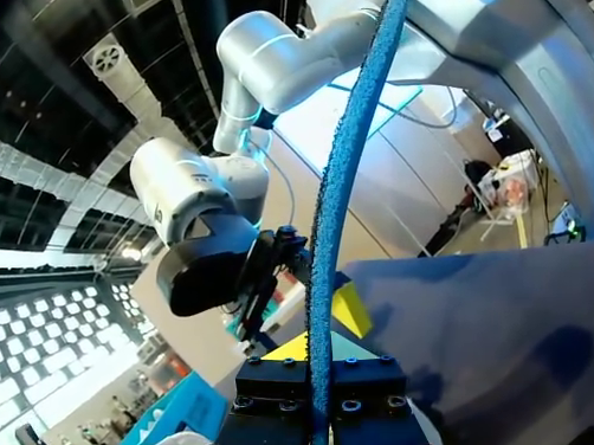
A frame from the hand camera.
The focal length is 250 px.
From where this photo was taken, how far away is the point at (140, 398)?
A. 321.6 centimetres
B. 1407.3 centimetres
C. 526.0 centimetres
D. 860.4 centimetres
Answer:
A
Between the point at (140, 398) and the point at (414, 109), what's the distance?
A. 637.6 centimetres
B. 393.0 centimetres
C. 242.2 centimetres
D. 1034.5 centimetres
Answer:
A
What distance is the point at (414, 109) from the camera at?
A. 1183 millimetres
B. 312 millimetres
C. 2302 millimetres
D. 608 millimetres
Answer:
C
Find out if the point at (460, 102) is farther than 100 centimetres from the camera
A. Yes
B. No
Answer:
A
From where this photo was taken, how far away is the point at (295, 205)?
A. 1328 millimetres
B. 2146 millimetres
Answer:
B
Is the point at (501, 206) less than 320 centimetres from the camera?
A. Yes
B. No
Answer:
A
